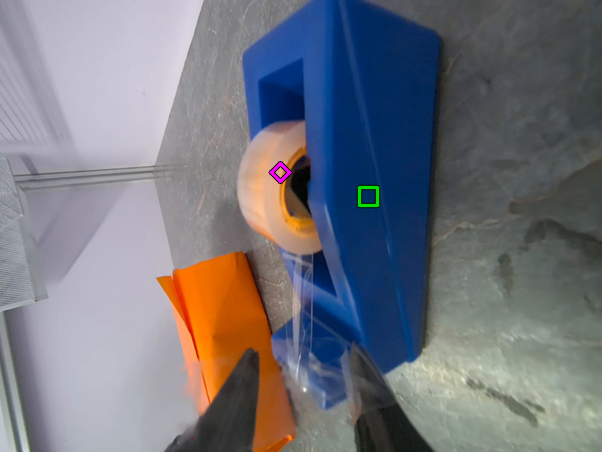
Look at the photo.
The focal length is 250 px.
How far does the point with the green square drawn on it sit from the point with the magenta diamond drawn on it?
roughly 3.3 centimetres
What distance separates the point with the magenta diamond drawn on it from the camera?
roughly 8.7 centimetres
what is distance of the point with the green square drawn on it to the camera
roughly 9.3 centimetres
